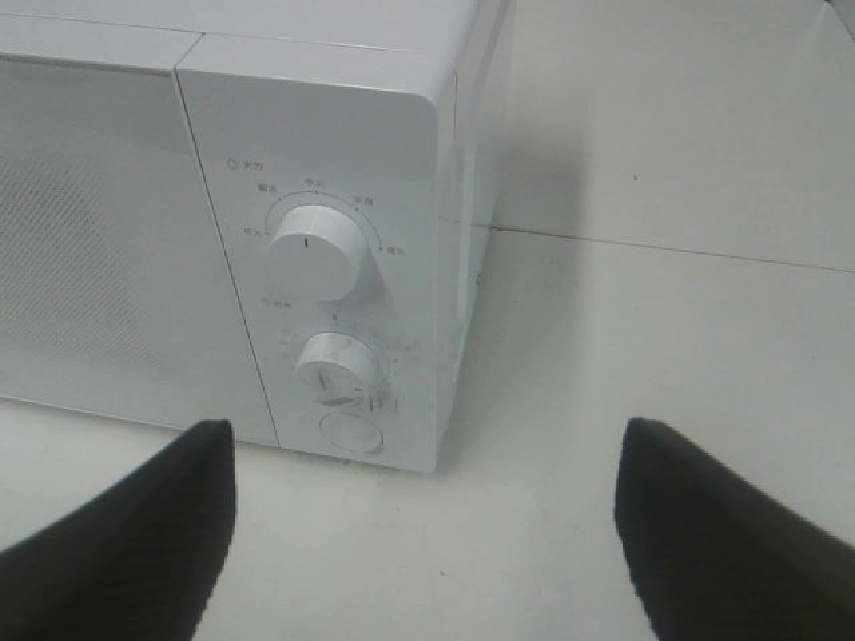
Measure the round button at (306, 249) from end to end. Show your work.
True size ≈ 3.4 cm
Edges: (276, 236), (359, 273)
Size in the image = √((359 − 276)² + (273 − 236)²) = 91 px
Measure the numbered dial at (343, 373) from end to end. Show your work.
True size ≈ 3.8 cm
Edges: (309, 339), (367, 397)
Size in the image = √((367 − 309)² + (397 − 339)²) = 82 px
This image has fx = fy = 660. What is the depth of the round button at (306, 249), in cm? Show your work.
Distance from the camera = focal length × true size / size in the image = 660 × 3.4 / 91 = 24.7 cm
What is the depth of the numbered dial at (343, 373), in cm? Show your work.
Distance from the camera = focal length × true size / size in the image = 660 × 3.8 / 82 = 30.6 cm
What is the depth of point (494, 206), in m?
0.575
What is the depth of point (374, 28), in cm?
25.7
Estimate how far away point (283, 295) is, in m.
0.302
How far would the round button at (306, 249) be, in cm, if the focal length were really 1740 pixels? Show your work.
Distance from the camera = focal length × true size / size in the image = 1740 × 3.4 / 91 = 65.0 cm
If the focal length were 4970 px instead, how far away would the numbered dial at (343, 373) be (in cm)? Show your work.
Distance from the camera = focal length × true size / size in the image = 4970 × 3.8 / 82 = 230.3 cm
